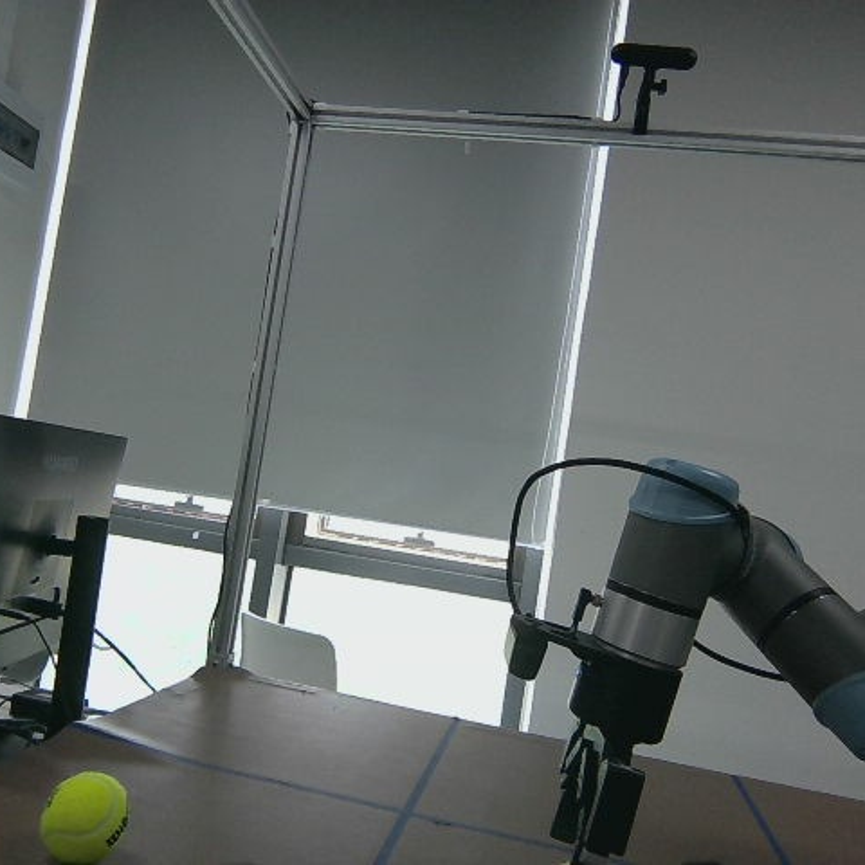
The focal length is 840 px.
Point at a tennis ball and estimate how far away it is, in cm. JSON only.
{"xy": [85, 815], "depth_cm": 65.4}
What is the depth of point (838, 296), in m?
2.331
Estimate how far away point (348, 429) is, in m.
2.602
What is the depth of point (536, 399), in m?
2.525
